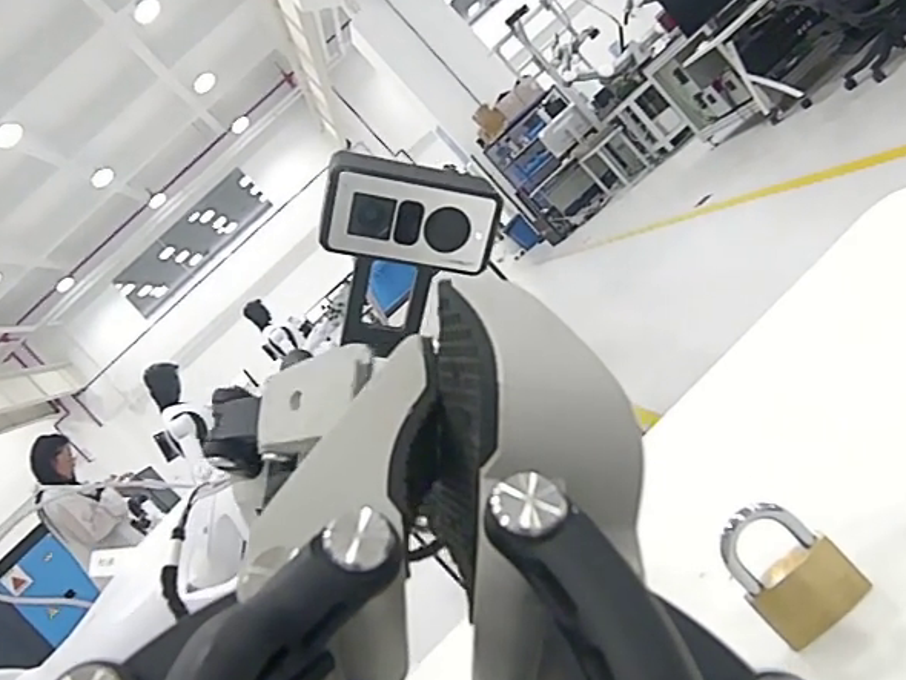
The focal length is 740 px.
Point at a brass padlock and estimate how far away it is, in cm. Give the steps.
Pixel: (816, 585)
Edges: (751, 604), (820, 536)
Size in pixels = √((820 - 751)² + (604 - 536)²) = 97 px
Physical size ≈ 4.1 cm
Depth = focal length · physical size / size in pixels = 740 · 4.1 / 97 = 31.3 cm
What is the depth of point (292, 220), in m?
6.35
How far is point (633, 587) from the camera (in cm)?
7.7
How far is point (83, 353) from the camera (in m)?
6.34
